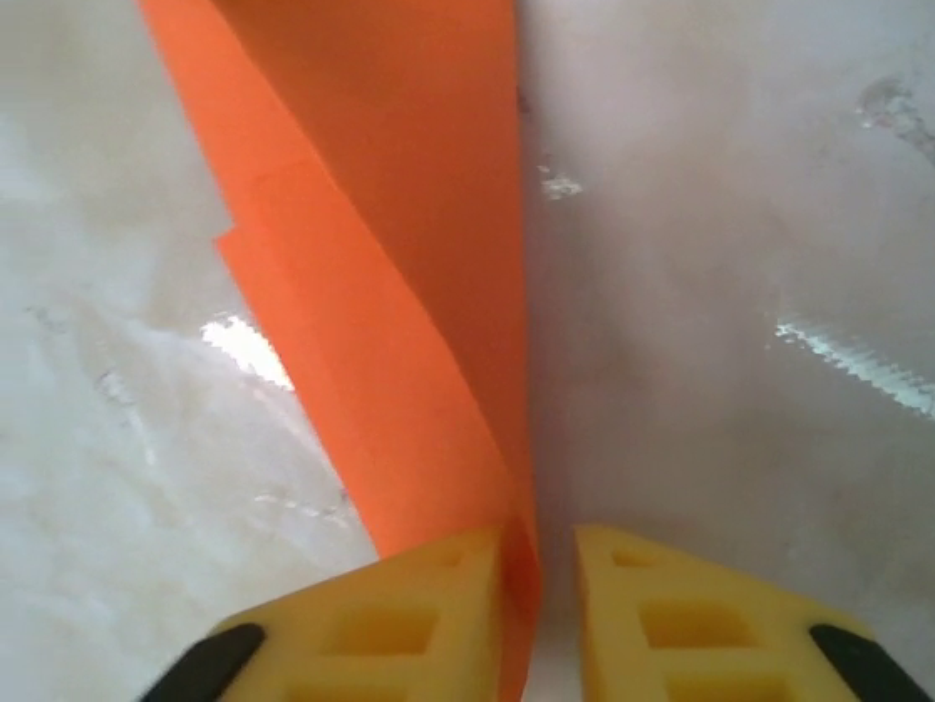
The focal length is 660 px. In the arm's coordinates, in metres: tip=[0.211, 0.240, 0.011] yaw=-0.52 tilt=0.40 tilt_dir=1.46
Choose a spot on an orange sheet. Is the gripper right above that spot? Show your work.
Orange sheet: pixel (344, 69)
Where the gripper would land: (543, 549)
Gap right in the image ~ -0.029 m
Gap up in the image ~ 0.070 m
Image right, in the arm's axes = (cos(yaw), sin(yaw)) = (cos(-0.52), sin(-0.52)) = (0.868, -0.497)
Image up, in the arm's axes = (-sin(yaw), cos(yaw)) = (0.497, 0.868)
Move = gap right * image right + gap up * image up = -0.029 * (0.868, -0.497) + 0.070 * (0.497, 0.868) = (0.010, 0.075) m
Goal = tip + move = (0.211, 0.240) + (0.010, 0.075) = (0.221, 0.315) m
Distance to move = sqrt(0.010**2 + 0.075**2) = 0.076 m
Lined up (within 0.02 m)? 0.076 >= 0.02, so no
